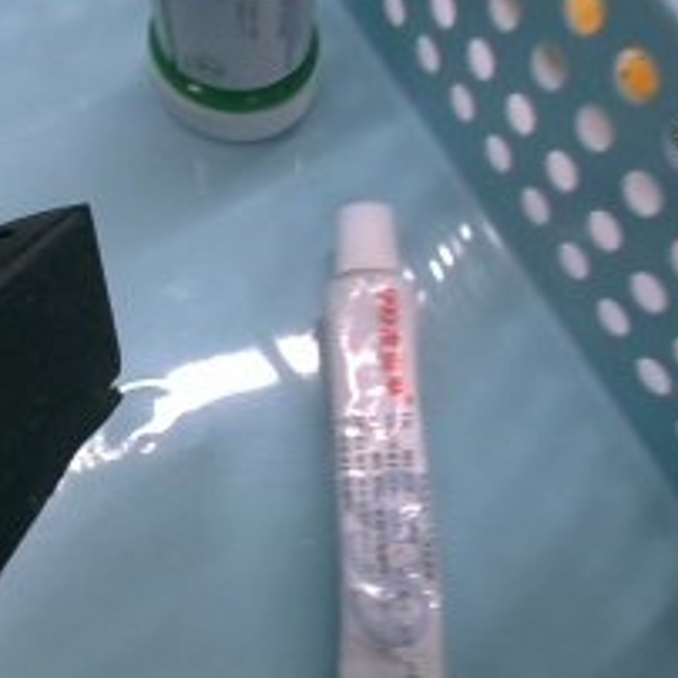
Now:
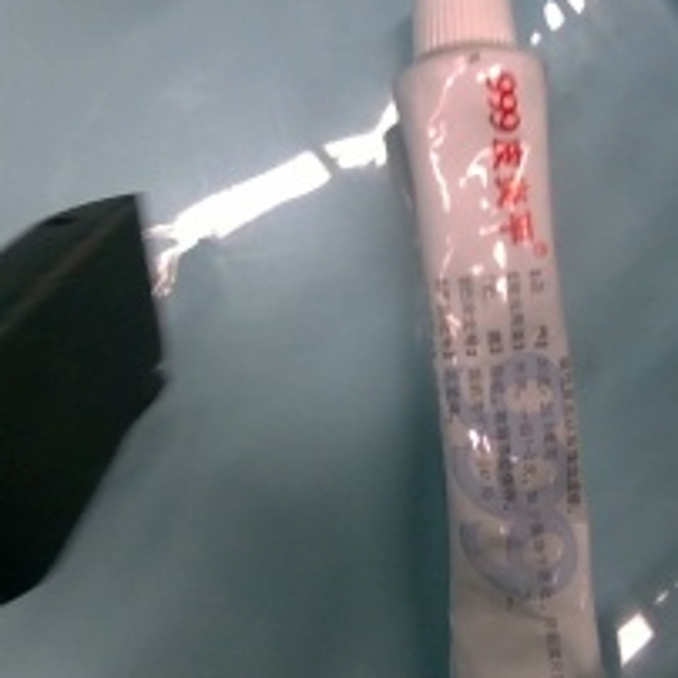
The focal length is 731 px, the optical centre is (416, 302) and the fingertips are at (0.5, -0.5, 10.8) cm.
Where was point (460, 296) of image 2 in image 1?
[354, 429]
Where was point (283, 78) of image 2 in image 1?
[246, 287]
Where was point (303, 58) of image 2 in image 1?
[260, 274]
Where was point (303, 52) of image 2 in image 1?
[260, 270]
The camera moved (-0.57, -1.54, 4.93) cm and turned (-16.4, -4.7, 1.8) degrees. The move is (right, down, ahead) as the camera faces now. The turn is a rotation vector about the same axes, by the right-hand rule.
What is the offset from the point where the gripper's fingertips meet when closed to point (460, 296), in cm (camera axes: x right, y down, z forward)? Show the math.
In image 1: (354, 429)
Lens distortion: small
With the camera's turn undone = (354, 429) rotated by (16.4, 4.7, -1.8) degrees = (415, 219)
Parallax in y = 219 - 296 = -77 px
Pixels from centre = 219 - 302 = -83 px
Depth = (focal length * move down - pixels from centre * move ahead) / parallax = (731 * (-1.54) - (-83) * 4.93) / (-77) = (-1125.74 - (-409.19)) / (-77) = -716.55 / (-77) = 9.3 cm
Right of the camera = (x - centre x) * depth / focal length = (460 - 416) * 9.3 / 731 = 0.6 cm
Down from the camera = (y - centre y) * depth / focal length = (296 - 302) * 9.3 / 731 = -0.1 cm
Offset = (right, down, depth) - fingertips = (0.6, -0.1, 9.3) - (0.5, -0.5, 10.8) = (0.1, 0.4, -1.5) cm
Would closing now pinch that exact spot? yes
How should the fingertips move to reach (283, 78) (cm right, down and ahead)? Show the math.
In image 1: (246, 287)
Lens distortion: small
With the camera's turn undone = (246, 287) rotated by (16.4, 4.7, -1.8) degrees = (298, 77)
Parallax in x = 298 - 283 = 15 px
Pixels from centre = 298 - 416 = -118 px
Depth = (focal length * move right - pixels from centre * move ahead) / parallax = (731 * (-0.57) - (-118) * 4.93) / 15 = (-416.67 - (-581.74)) / 15 = 165.07 / 15 = 11.0 cm
Right of the camera = (x - centre x) * depth / focal length = (283 - 416) * 11.0 / 731 = -2.0 cm
Down from the camera = (y - centre y) * depth / focal length = (78 - 302) * 11.0 / 731 = -3.4 cm
Offset = (right, down, depth) - fingertips = (-2.0, -3.4, 11.0) - (0.5, -0.5, 10.8) = (-2.5, -2.9, 0.2) cm
Would closing now pinch that exact spot? no
